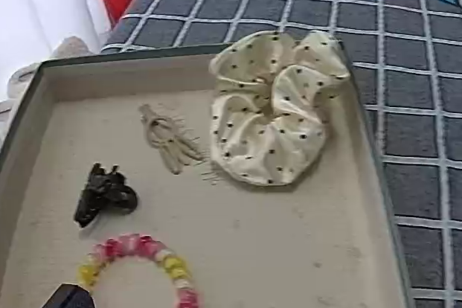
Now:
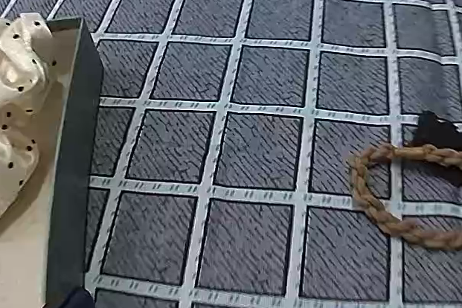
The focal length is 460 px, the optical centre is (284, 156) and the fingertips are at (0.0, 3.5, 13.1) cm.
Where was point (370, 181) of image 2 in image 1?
out of view
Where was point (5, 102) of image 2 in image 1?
[327, 86]
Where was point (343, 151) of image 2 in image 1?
out of view
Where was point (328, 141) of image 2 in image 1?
out of view
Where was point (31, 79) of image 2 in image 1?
[345, 73]
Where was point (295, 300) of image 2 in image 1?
out of view
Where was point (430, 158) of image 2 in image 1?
out of view
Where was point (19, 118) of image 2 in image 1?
[323, 102]
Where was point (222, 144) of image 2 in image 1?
[445, 135]
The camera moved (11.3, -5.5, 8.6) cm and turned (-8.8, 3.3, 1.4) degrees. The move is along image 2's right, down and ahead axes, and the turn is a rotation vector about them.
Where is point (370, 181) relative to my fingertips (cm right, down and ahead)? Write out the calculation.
Same point in image 1: out of view, so can't triangulate
Depth by eye ≈ 19.1 cm
Right of the camera = (x − centre x) × depth / focal length = (370 − 284) × 19.1 / 460 = 3.6 cm
Down from the camera = (y − centre y) × depth / focal length = (181 − 156) × 19.1 / 460 = 1.0 cm
Offset = (right, down, depth) − fingertips = (3.6, 1.0, 19.1) − (0.0, 3.5, 13.1) = (3.6, -2.5, 6.0) cm
Between the fingers? no
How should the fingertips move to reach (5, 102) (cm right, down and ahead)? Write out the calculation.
Same point in image 1: (327, 86)
Lens distortion: too large to triangulate
Depth by eye ≈ 15.2 cm
Right of the camera ≈ -10.7 cm
Down from the camera ≈ -2.1 cm
Offset = (right, down, depth) − fingertips = (-10.7, -2.1, 15.2) − (0.0, 3.5, 13.1) = (-10.7, -5.6, 2.1) cm
Between the fingers? no
